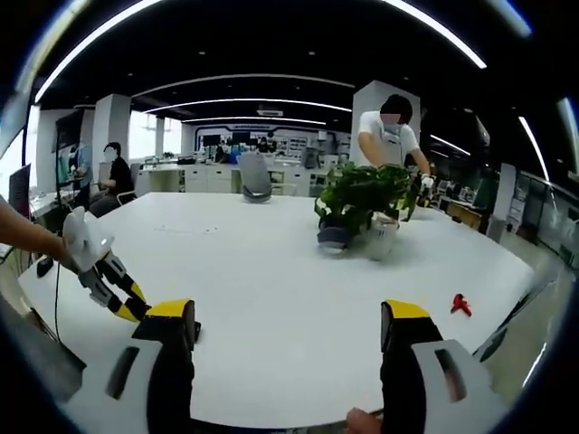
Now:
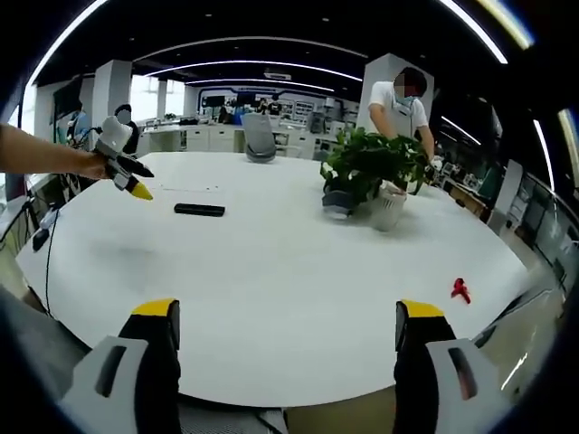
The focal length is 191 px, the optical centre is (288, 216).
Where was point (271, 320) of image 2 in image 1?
[273, 351]
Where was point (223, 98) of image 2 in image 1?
[218, 136]
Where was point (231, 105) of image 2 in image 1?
[227, 143]
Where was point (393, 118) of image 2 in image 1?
[382, 147]
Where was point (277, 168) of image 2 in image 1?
[273, 208]
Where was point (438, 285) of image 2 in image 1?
[436, 304]
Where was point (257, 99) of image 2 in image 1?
[252, 137]
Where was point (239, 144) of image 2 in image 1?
[236, 184]
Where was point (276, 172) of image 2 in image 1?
[272, 211]
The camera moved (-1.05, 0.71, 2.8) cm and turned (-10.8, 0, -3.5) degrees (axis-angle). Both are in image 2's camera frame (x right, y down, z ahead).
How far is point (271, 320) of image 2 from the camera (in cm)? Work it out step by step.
Same point in image 1: (273, 351)
Lens distortion: too large to triangulate
Depth ≈ 25.8 cm
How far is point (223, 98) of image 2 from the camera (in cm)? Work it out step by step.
Same point in image 1: (218, 136)
Lens distortion: too large to triangulate
Depth ≈ 438.9 cm
